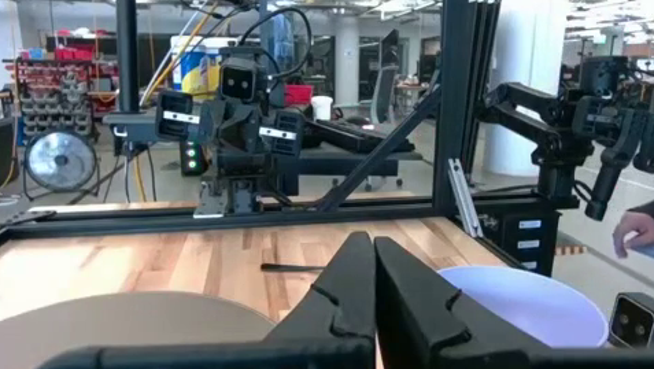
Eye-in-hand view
(1) How far off is point (189, 189) from whoever took this picture? Reply in plain English.
Solution: The camera is 0.693 m from point (189, 189).
(2) Determine whether point (206, 235) is positioned farther from the camera than point (4, 84). Yes or no?
Solution: no
(3) Identify the one closer to the camera: point (243, 228) or point (340, 329). Reply in plain English.
Solution: Going with point (340, 329).
(4) Which lies at a shorter distance from the camera: point (370, 203) or point (22, 301)? Reply in plain English.
Solution: Point (22, 301).
